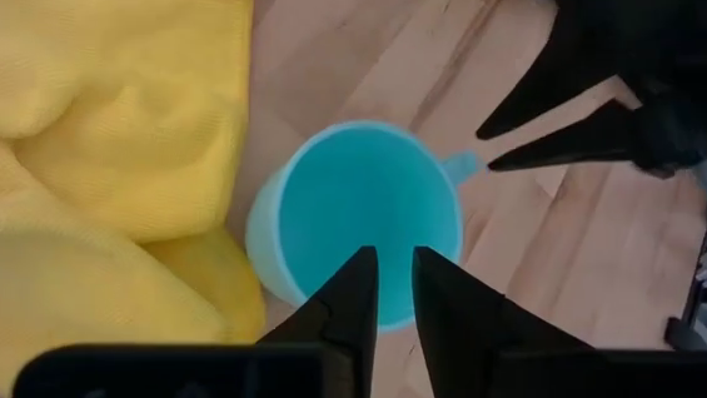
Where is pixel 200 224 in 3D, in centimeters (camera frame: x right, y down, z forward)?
(-7.3, 1.2, 19.4)

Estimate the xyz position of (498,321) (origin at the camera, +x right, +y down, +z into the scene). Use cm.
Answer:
(2.4, 2.0, 6.6)

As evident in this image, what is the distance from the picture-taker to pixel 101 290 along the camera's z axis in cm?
16.7

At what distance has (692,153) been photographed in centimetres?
15.7

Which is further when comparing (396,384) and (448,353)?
(396,384)

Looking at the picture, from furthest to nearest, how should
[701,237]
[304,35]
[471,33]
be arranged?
[701,237] → [471,33] → [304,35]

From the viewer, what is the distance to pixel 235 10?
232 millimetres

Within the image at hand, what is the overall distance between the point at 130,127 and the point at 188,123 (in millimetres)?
25

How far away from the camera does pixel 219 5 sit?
0.229m

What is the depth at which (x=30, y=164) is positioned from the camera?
18.0cm

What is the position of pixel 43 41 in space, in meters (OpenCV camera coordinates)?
(-0.139, -0.071, 0.181)

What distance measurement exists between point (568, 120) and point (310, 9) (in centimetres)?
24.9

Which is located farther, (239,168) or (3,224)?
(239,168)

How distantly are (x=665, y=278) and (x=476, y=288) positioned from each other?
0.421 m

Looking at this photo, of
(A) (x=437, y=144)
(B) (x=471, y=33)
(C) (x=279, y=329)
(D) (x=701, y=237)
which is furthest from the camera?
(D) (x=701, y=237)

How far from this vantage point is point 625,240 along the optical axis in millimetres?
370

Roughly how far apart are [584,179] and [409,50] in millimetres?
198

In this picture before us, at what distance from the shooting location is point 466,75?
12.45 inches

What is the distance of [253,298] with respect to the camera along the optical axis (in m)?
0.215

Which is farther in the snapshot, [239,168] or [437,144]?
[437,144]

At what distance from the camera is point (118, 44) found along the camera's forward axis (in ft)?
0.691

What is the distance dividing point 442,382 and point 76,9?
9.39 inches

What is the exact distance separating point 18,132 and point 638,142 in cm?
26.3
